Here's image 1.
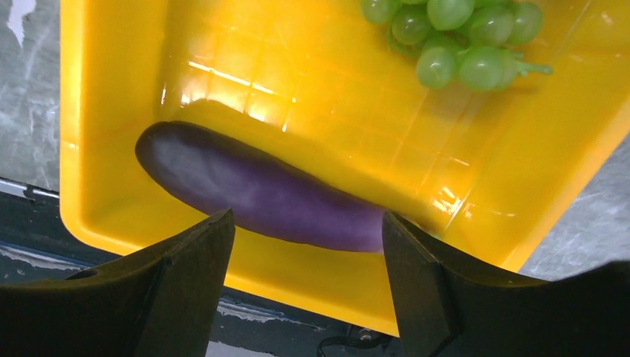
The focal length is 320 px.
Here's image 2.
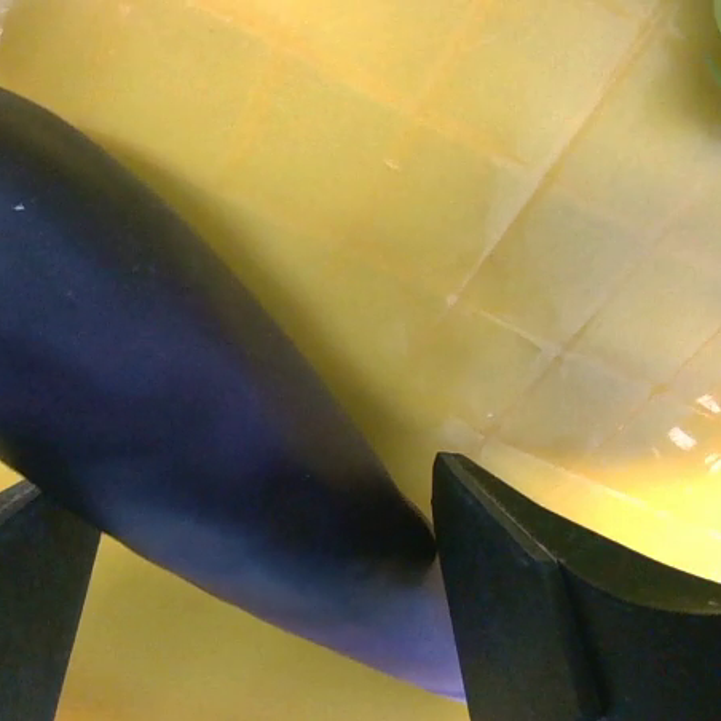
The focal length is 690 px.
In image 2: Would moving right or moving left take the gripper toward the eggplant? left
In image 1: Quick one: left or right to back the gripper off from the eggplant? right
